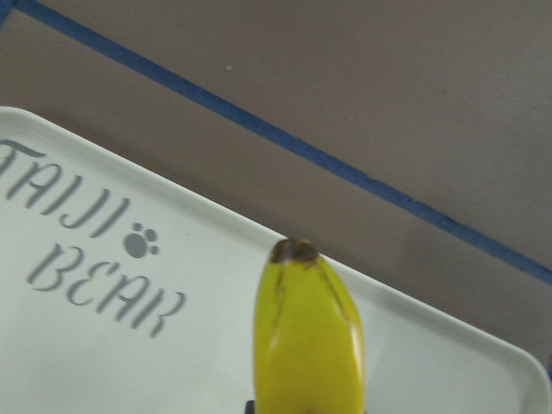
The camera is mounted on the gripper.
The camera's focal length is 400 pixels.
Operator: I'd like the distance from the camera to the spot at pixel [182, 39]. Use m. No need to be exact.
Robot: 0.25
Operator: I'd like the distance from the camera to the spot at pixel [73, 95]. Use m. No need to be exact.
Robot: 0.23
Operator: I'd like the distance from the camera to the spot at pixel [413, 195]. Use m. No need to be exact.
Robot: 0.27
